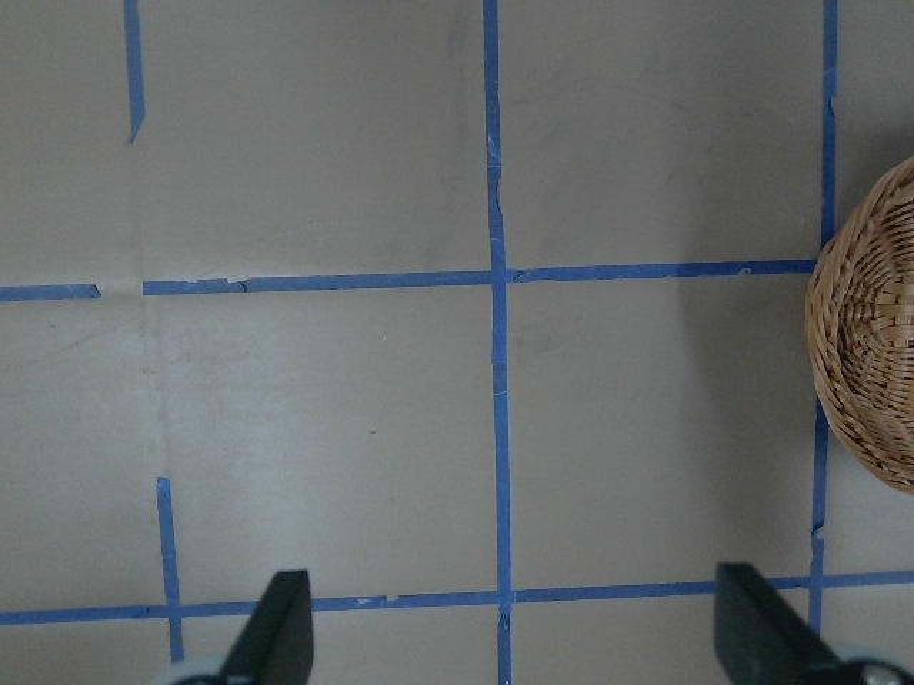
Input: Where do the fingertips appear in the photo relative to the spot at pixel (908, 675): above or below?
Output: Above
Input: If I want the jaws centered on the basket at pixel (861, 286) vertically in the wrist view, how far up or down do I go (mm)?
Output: Up by 63 mm
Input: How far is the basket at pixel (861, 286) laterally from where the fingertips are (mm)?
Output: Right by 265 mm
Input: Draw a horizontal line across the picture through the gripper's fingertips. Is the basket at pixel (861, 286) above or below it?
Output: Above
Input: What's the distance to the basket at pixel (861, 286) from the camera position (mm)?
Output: Roughly 458 mm
